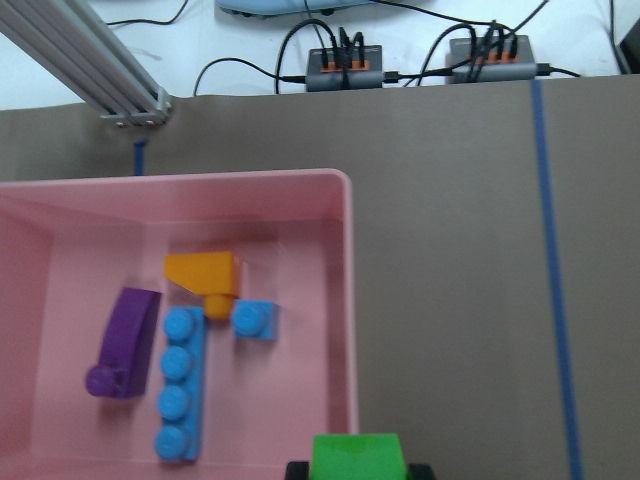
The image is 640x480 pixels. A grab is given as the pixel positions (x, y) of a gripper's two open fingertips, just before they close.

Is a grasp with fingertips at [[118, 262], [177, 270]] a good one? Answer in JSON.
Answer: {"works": false, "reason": "misses"}

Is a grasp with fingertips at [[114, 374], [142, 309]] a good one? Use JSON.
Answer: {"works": false, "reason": "too_narrow"}

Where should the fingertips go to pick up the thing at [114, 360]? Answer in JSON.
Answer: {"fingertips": [[98, 336], [160, 345]]}

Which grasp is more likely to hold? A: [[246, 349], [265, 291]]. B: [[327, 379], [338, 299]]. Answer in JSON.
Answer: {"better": "A", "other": "misses"}

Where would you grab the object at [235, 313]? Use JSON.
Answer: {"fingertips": [[229, 322], [289, 321]]}

